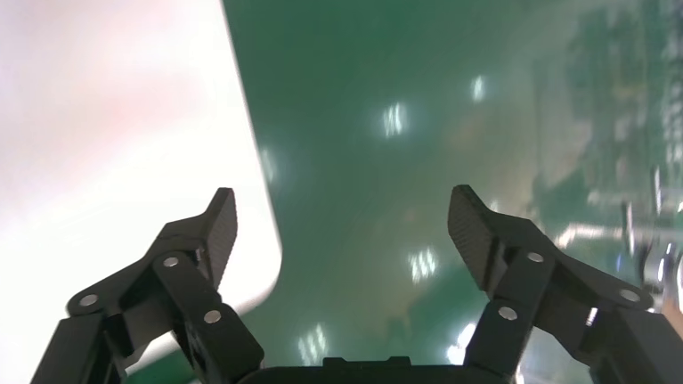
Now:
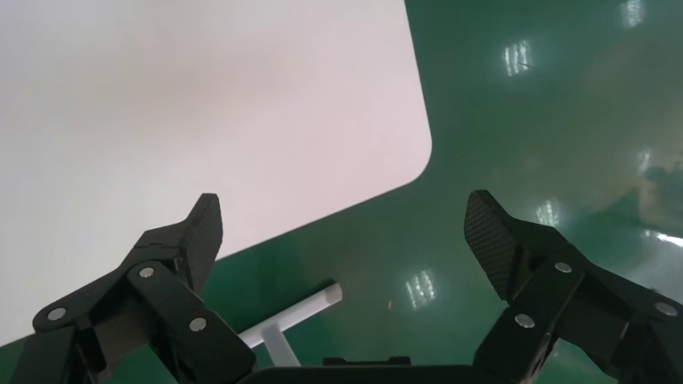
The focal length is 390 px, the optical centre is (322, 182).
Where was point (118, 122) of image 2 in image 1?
out of view
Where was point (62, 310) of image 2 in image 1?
on the gripper
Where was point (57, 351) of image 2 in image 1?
on the gripper
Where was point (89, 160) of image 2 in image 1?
out of view
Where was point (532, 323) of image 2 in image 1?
on the gripper
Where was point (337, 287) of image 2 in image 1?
out of view
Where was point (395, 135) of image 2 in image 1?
[243, 258]
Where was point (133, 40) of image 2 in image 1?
out of view
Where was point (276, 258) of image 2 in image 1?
out of view
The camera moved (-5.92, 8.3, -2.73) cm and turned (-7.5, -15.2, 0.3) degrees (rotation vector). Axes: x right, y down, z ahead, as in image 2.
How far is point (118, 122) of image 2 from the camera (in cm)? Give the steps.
Same point in image 1: out of view, so can't triangulate
Depth ~ 34.2 cm
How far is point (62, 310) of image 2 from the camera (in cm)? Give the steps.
Same point in image 1: it moves with the camera, so can't triangulate
Depth ~ 8.7 cm
